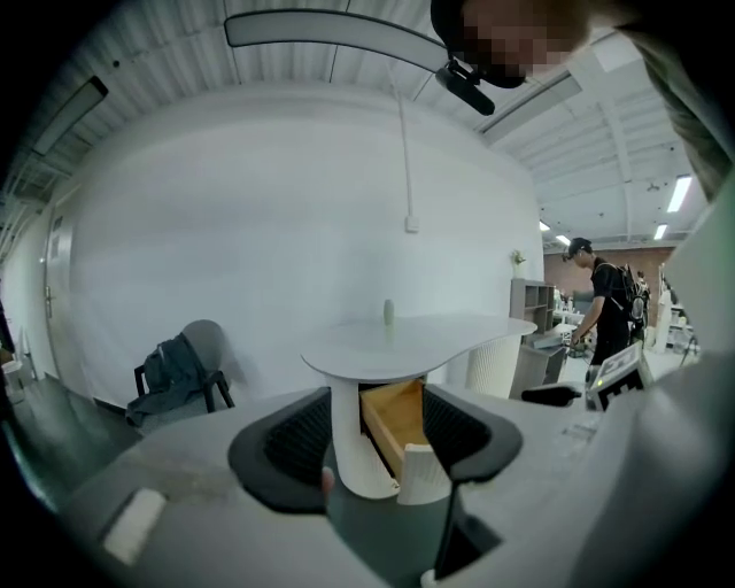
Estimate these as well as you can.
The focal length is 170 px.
Input: Which is further into the scene, pixel (x=464, y=376) or the white pedestal at pixel (x=351, y=436)?
Output: Pixel (x=464, y=376).
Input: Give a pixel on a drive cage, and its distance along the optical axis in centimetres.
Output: Not in this picture.
Input: Estimate the depth separation of pixel (x=233, y=183) relative to pixel (x=334, y=391).
Output: Approximately 20.1cm.
Input: Kindly provide the distance between pixel (x=503, y=196) and pixel (x=489, y=213).
Output: Approximately 36.0cm.
